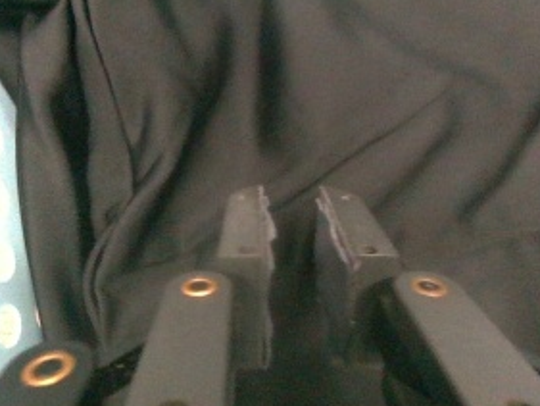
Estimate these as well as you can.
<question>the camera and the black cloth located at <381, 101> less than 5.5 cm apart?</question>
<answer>no</answer>
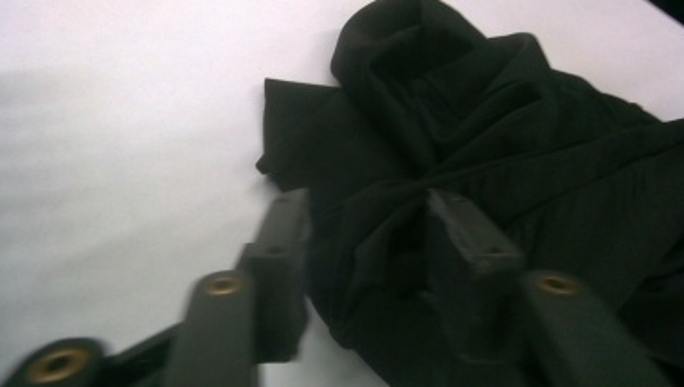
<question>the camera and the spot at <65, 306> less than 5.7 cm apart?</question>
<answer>no</answer>
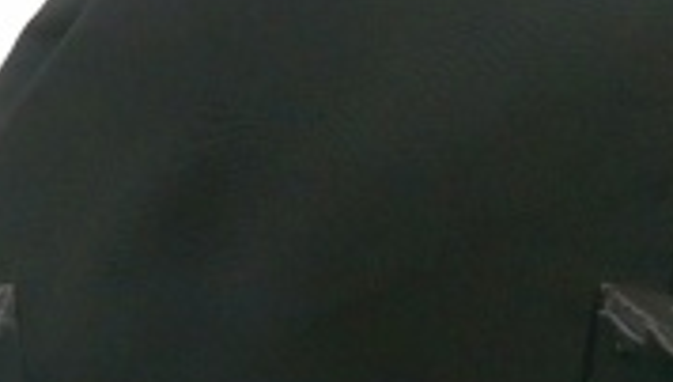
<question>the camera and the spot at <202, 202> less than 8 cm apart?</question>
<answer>no</answer>
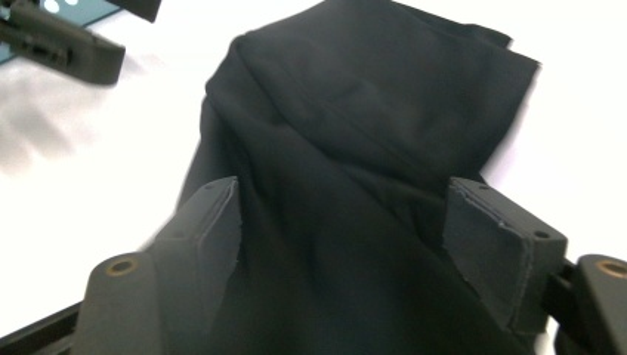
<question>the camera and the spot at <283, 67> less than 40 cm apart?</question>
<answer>yes</answer>
